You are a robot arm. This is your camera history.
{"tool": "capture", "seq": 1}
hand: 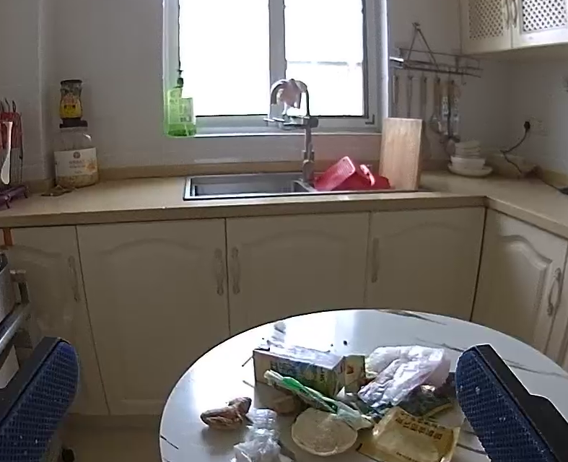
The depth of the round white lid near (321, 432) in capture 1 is 0.535 meters.
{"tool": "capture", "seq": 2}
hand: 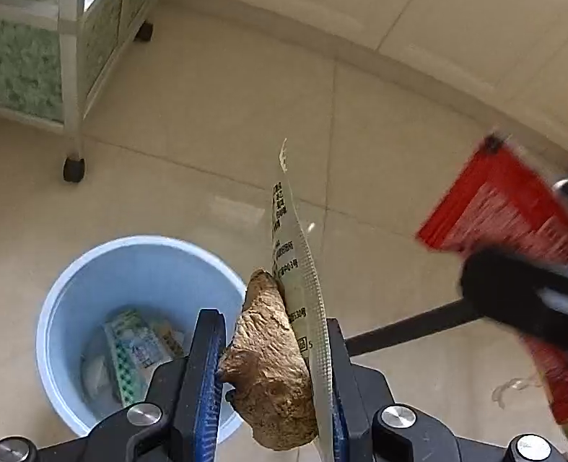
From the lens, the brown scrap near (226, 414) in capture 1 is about 0.560 meters away.
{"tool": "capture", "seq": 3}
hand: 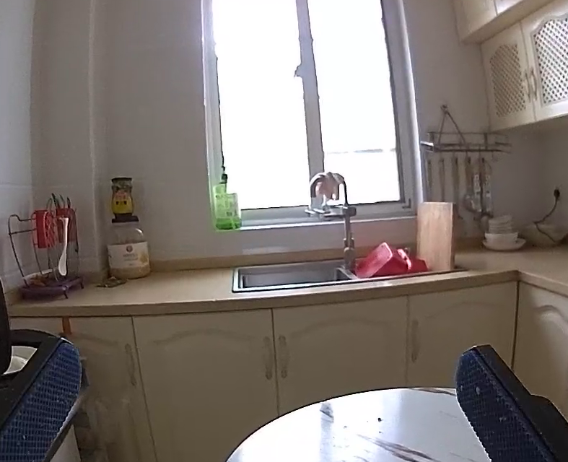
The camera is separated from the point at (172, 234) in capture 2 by 0.865 meters.
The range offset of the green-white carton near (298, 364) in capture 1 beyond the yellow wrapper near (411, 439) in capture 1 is 0.120 meters.
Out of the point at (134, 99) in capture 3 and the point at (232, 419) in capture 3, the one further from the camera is the point at (134, 99) in capture 3.
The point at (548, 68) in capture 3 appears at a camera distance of 1.556 meters.
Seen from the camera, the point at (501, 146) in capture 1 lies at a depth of 2.154 meters.
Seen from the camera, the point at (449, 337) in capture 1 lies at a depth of 0.758 meters.
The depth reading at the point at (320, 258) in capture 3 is 1.951 meters.
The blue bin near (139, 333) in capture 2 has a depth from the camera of 0.678 meters.
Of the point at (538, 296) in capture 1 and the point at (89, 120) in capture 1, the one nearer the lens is the point at (538, 296) in capture 1.
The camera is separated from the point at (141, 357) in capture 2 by 0.663 meters.
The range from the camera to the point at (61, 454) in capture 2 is 0.072 meters.
